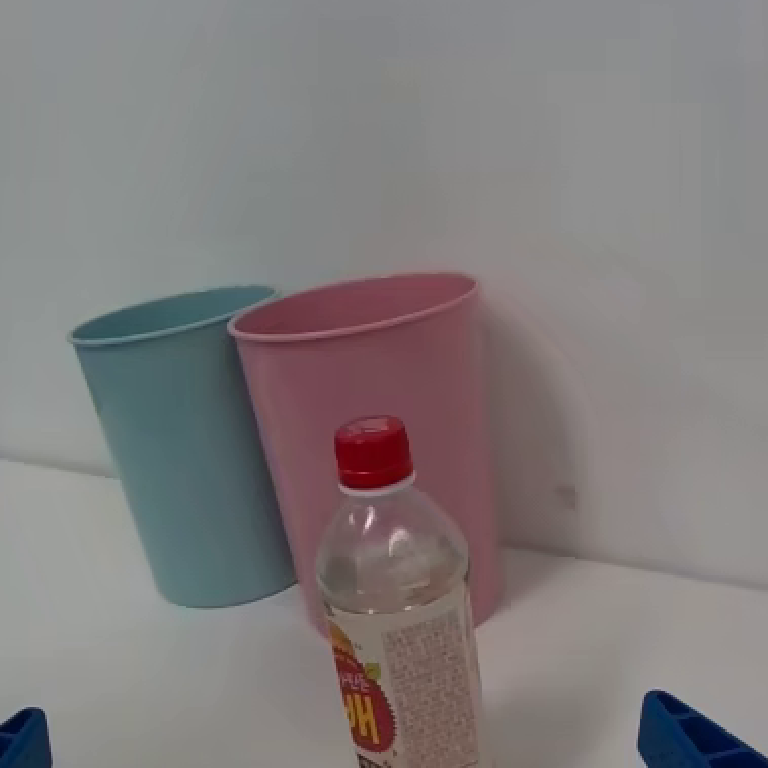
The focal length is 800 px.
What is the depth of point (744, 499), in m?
0.516
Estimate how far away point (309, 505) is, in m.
0.504
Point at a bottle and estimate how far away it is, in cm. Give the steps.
Pixel: (402, 655)
Edge pixels: (329, 641), (472, 626)
Apparent size = √((472 - 329)² + (641 - 626)²) = 144 px
True size ≈ 6.3 cm
Distance = focal length × true size / apparent size = 800 × 6.3 / 144 = 35.0 cm
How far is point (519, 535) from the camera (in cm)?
62.9
